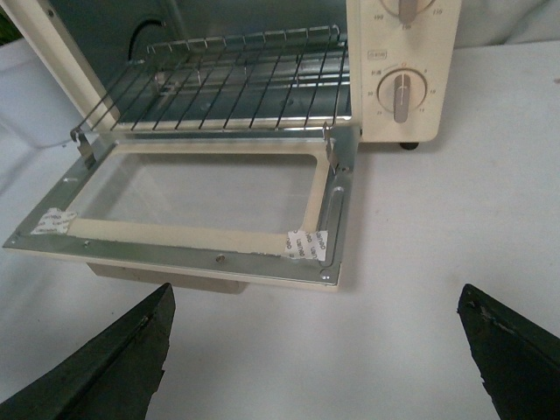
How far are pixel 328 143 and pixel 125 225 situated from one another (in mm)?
173

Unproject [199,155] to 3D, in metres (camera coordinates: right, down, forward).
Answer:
(-0.088, -0.065, 0.381)

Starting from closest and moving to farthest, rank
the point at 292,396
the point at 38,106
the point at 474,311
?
the point at 474,311 < the point at 292,396 < the point at 38,106

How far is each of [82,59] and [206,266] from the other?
0.800 ft

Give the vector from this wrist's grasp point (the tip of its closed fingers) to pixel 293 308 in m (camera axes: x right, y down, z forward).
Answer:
(0.002, 0.045, 0.148)

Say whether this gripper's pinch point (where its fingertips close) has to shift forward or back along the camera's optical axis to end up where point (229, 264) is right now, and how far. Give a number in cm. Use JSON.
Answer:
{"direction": "forward", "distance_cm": 13.2}

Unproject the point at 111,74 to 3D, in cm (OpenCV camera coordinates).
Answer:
(-17.9, -14.8, 36.6)

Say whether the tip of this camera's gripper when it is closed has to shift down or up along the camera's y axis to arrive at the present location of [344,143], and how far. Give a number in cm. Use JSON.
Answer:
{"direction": "up", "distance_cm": 8.2}

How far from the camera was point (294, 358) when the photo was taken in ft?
0.74

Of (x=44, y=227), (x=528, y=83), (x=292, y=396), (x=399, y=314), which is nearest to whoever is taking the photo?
(x=292, y=396)

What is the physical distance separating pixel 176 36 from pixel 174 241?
33.1 centimetres

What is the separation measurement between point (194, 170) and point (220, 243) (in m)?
0.14

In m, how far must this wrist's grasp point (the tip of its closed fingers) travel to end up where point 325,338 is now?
0.15

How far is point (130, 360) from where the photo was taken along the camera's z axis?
0.07 metres

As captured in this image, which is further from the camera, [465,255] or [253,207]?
[253,207]

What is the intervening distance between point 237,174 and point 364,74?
6.04 inches

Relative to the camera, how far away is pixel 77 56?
317 mm

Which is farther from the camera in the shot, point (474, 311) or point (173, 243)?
point (173, 243)

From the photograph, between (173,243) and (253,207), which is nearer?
(173,243)

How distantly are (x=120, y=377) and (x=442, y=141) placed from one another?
1.116 ft

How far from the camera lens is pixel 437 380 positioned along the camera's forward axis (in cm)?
20.4

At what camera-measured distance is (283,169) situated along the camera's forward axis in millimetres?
344

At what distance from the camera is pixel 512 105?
1.152ft

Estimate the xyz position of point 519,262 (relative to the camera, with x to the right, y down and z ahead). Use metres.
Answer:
(0.169, 0.034, 0.244)

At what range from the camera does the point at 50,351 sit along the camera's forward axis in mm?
260

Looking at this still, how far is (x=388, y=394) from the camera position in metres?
0.20

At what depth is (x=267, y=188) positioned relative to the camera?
0.33 meters
